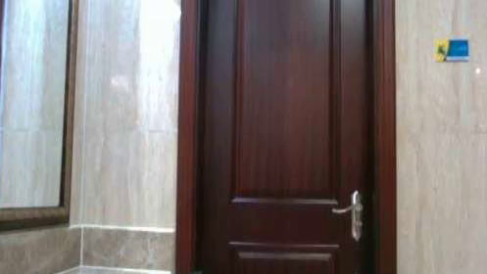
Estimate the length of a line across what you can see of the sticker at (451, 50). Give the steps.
Actual span ≈ 12.4 cm
Edge pixels: (435, 50), (468, 50)
Apparent span = 468 − 435 = 33 px
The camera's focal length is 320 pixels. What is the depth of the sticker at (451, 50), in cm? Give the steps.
Distance from the camera = focal length × actual span / apparent span = 320 × 12.4 / 33 = 120.2 cm
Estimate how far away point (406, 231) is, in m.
1.16
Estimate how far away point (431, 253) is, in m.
1.15
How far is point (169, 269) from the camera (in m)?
1.16
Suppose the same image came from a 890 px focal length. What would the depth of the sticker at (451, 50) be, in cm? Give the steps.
Distance from the camera = focal length × actual span / apparent span = 890 × 12.4 / 33 = 334.4 cm
